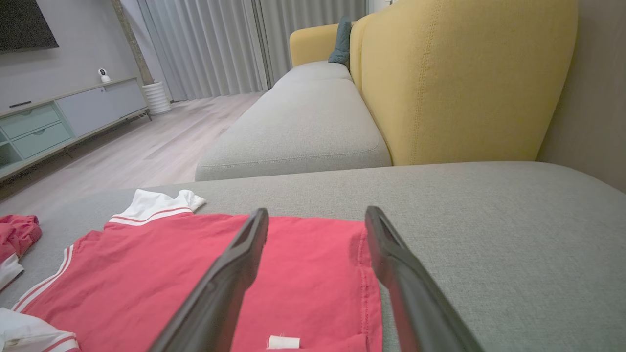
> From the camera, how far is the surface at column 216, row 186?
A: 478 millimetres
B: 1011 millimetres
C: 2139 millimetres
A
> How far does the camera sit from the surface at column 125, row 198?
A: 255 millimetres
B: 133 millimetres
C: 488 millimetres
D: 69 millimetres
C
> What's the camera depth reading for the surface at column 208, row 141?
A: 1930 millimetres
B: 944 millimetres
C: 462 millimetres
A
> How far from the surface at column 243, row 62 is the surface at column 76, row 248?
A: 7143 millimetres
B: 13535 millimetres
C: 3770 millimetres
C
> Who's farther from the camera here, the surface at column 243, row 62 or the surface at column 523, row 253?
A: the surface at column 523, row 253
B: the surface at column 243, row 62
B
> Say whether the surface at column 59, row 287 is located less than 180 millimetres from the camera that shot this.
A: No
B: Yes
A
